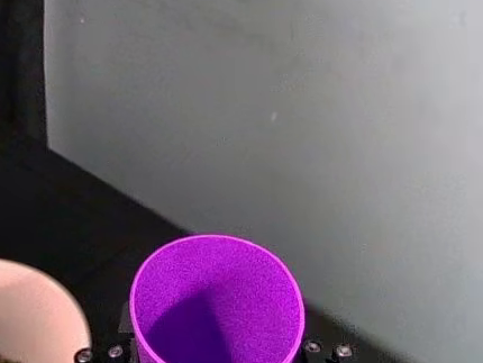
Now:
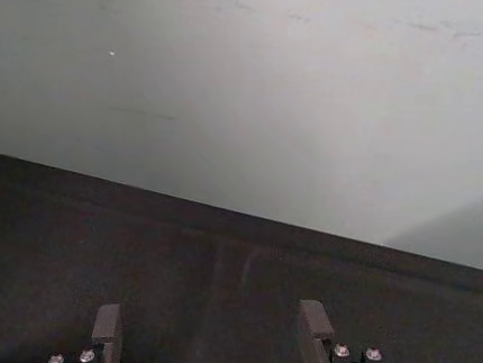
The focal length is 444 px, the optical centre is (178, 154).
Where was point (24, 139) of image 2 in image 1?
[159, 167]
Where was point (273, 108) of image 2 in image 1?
[429, 215]
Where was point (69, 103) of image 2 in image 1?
[213, 149]
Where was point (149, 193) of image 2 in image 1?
[321, 315]
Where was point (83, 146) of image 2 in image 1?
[215, 190]
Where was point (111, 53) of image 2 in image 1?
[272, 116]
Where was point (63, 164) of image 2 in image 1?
[190, 200]
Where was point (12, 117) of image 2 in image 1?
[154, 144]
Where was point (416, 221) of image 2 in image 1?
out of view
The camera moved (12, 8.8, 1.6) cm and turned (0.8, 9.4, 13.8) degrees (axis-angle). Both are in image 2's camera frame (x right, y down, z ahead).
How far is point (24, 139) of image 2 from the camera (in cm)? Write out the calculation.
In image 1: (159, 167)
Lens distortion: small
Without the rotation = (159, 167) rotated by (-0.8, -9.4, -13.8) degrees = (90, 187)
Disparity in x = 90 - 24 = 66 px
Pixels from centre = 90 - 178 = -88 px
Depth = (focal length · move right - pixels from centre · move ahead) / disparity = (444 · 12 - (-88) · 1.6) / 66 = (5328 - (-140.8)) / 66 = 5468.8 / 66 = 82.9 cm
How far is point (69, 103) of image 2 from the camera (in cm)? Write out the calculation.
In image 1: (213, 149)
Lens distortion: small
Without the rotation = (213, 149) rotated by (-0.8, -9.4, -13.8) degrees = (139, 156)
Disparity in x = 139 - 69 = 70 px
Pixels from centre = 139 - 178 = -39 px
Depth = (focal length · move right - pixels from centre · move ahead) / disparity = (444 · 12 - (-39) · 1.6) / 70 = (5328 - (-62.4)) / 70 = 5390.4 / 70 = 77.0 cm
